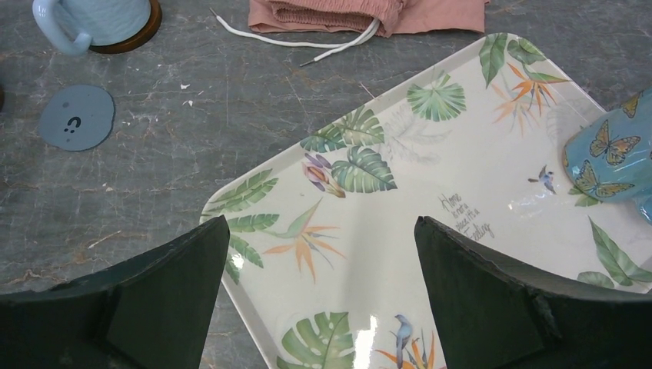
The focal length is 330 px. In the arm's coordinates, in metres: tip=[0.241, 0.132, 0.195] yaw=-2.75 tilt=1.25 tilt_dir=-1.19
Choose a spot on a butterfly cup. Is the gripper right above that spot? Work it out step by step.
Butterfly cup: at (607, 151)
Where the gripper would land: (320, 270)
Gap right in the image ≈ 0.265 m
Gap up in the image ≈ 0.100 m
Image right, in the arm's axes = (cos(yaw), sin(yaw)) = (cos(-2.75), sin(-2.75)) = (-0.924, -0.382)
Image up, in the arm's axes = (-sin(yaw), cos(yaw)) = (0.382, -0.924)
Move = gap right * image right + gap up * image up = 0.265 * (-0.924, -0.382) + 0.100 * (0.382, -0.924) = (-0.207, -0.194) m
Goal = tip + move = (0.241, 0.132) + (-0.207, -0.194) = (0.034, -0.062) m
Distance to move = sqrt((-0.207)^2 + (-0.194)^2) = 0.284 m
Lined up (within 0.02 m)? 0.284 >= 0.02, so no
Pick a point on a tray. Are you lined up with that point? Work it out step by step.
Tray: at (444, 153)
Where the gripper would land: (320, 270)
Gap right in the image ≈ 0.136 m
Gap up in the image ≈ 0.125 m
Image right, in the arm's axes = (cos(yaw), sin(yaw)) = (cos(-2.75), sin(-2.75)) = (-0.924, -0.382)
Image up, in the arm's axes = (-sin(yaw), cos(yaw)) = (0.382, -0.924)
Move = gap right * image right + gap up * image up = 0.136 * (-0.924, -0.382) + 0.125 * (0.382, -0.924) = (-0.078, -0.167) m
Goal = tip + move = (0.241, 0.132) + (-0.078, -0.167) = (0.163, -0.035) m
Distance to move = sqrt((-0.078)^2 + (-0.167)^2) = 0.184 m
Lined up (within 0.02 m)? 0.184 >= 0.02, so no
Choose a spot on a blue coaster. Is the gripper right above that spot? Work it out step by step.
Blue coaster: at (75, 122)
Where the gripper would land: (320, 270)
Gap right in the image ≈ -0.276 m
Gap up in the image ≈ 0.162 m
Image right, in the arm's axes = (cos(yaw), sin(yaw)) = (cos(-2.75), sin(-2.75)) = (-0.924, -0.382)
Image up, in the arm's axes = (-sin(yaw), cos(yaw)) = (0.382, -0.924)
Move = gap right * image right + gap up * image up = -0.276 * (-0.924, -0.382) + 0.162 * (0.382, -0.924) = (0.317, -0.044) m
Goal = tip + move = (0.241, 0.132) + (0.317, -0.044) = (0.558, 0.088) m
Distance to move = sqrt(0.317^2 + (-0.044)^2) = 0.320 m
Lined up (within 0.02 m)? 0.320 >= 0.02, so no
